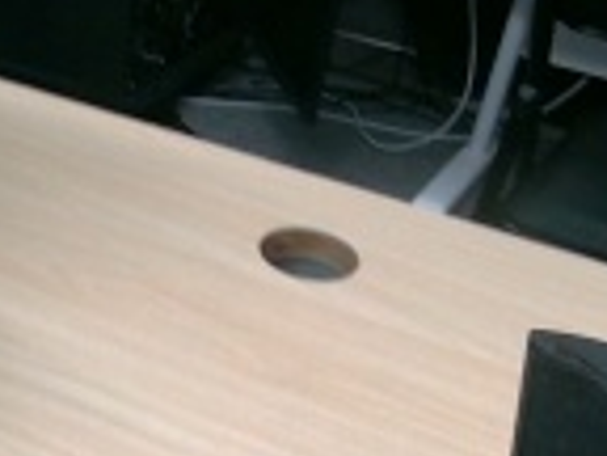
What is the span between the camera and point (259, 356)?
0.385 metres

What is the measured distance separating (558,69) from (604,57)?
91mm

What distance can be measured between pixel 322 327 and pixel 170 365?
0.077 metres

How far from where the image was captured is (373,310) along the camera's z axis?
43.3 centimetres

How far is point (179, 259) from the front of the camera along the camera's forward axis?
0.440m

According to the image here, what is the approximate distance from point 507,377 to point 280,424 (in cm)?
11.0

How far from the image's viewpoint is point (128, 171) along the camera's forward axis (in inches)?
20.03

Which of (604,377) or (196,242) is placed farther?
(196,242)

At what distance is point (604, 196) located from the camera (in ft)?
3.572

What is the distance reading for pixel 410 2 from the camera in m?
2.404

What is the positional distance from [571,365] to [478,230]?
43.0 centimetres

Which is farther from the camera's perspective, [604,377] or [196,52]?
[196,52]

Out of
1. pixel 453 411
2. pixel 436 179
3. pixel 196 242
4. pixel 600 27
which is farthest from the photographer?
pixel 436 179

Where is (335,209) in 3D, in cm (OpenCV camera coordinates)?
(1.5, -0.9, 51.2)

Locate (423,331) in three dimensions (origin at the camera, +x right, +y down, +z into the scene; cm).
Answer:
(5.2, 4.7, 42.5)

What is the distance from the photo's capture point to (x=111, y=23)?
1.876 meters

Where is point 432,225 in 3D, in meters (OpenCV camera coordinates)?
(0.066, 0.000, 0.515)

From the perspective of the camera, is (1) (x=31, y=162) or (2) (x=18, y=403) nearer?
(2) (x=18, y=403)

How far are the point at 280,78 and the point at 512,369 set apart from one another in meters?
1.786

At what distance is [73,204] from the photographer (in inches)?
18.40

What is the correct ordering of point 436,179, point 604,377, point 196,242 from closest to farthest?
1. point 604,377
2. point 196,242
3. point 436,179

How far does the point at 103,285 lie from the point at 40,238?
1.89 inches

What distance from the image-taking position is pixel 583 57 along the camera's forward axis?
2.135 m
